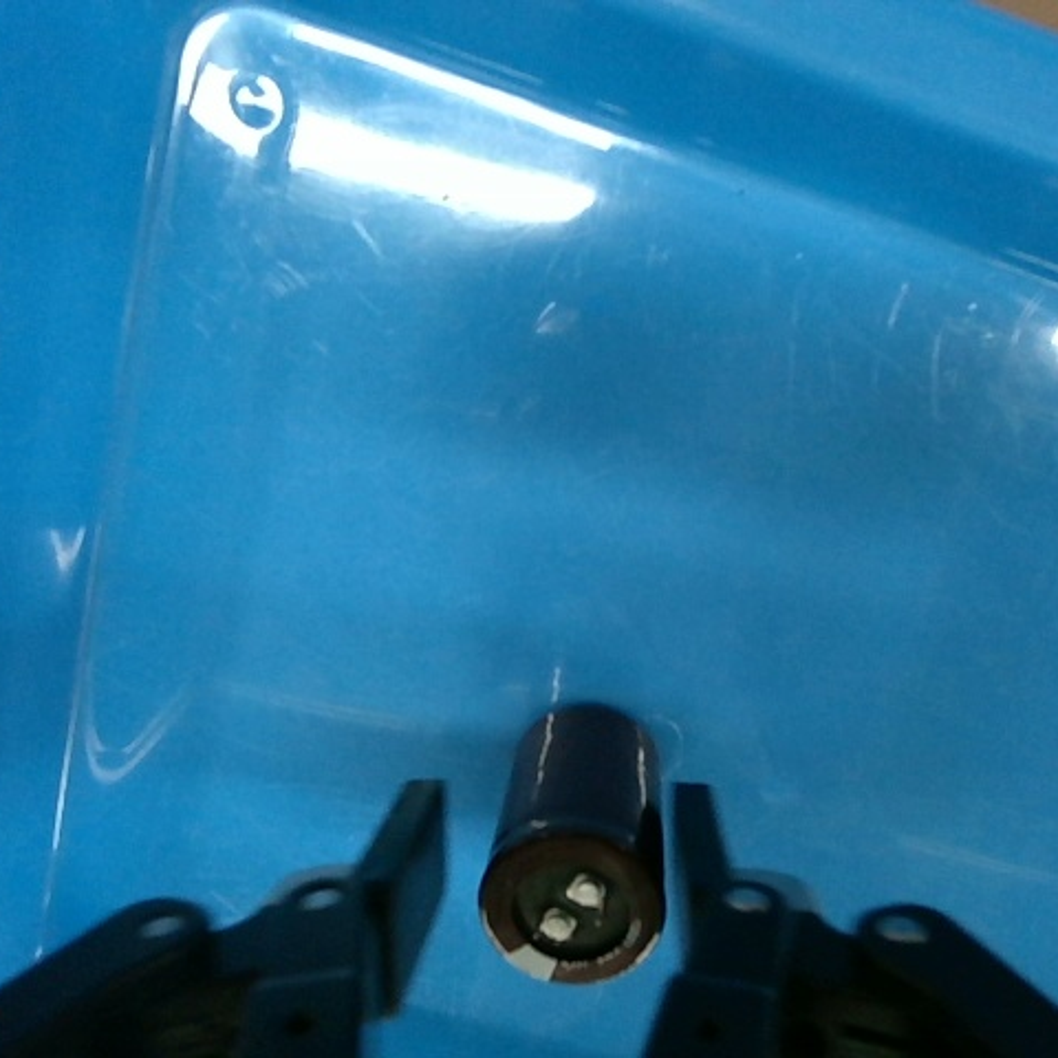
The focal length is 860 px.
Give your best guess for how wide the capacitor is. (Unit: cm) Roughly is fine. Around 3 centimetres
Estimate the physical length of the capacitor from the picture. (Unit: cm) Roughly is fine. Around 5 centimetres
